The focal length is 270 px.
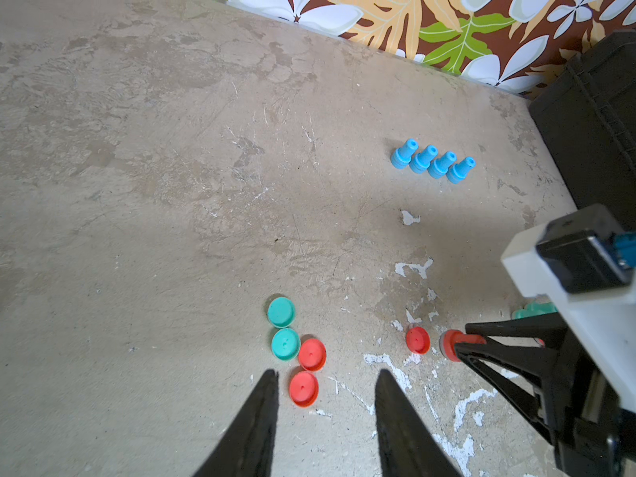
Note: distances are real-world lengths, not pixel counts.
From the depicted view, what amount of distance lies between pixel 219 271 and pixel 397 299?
195 mm

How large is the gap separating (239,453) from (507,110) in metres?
0.737

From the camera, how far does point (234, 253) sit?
0.268 metres

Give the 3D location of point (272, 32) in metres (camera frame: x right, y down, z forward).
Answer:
(-0.068, -0.296, 0.411)

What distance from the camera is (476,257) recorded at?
37.1cm

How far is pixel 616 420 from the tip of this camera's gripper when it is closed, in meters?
0.153

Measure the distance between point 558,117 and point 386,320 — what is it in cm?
58.9

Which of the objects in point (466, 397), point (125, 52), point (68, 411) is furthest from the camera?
point (125, 52)

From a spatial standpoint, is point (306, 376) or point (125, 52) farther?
point (125, 52)

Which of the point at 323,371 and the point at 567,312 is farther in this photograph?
the point at 323,371

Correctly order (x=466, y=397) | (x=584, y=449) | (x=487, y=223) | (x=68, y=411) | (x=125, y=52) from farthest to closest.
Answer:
1. (x=487, y=223)
2. (x=125, y=52)
3. (x=466, y=397)
4. (x=68, y=411)
5. (x=584, y=449)

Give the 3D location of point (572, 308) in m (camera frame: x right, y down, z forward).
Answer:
(0.132, 0.034, 0.133)

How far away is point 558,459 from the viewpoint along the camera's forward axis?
153mm

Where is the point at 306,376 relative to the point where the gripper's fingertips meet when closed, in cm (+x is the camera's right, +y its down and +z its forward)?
(-1.4, 6.8, 14.8)

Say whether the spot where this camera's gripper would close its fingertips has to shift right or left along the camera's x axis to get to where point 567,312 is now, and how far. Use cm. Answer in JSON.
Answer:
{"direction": "right", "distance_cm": 12.7}

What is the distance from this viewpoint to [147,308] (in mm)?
230

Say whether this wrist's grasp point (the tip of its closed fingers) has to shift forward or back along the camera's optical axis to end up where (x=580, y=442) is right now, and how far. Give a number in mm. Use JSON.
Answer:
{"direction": "forward", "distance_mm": 37}

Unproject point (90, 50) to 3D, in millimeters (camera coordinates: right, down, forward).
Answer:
(-249, -193, 301)

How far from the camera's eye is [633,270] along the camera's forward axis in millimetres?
119

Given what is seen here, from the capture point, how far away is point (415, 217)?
36.2 centimetres

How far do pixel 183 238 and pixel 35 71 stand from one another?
0.217 m

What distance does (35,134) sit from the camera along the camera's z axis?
25.3cm

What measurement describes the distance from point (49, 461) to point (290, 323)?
0.176m

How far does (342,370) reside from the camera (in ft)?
0.849

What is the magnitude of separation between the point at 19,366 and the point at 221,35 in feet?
1.307

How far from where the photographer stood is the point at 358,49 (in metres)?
0.471

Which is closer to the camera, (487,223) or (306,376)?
(306,376)
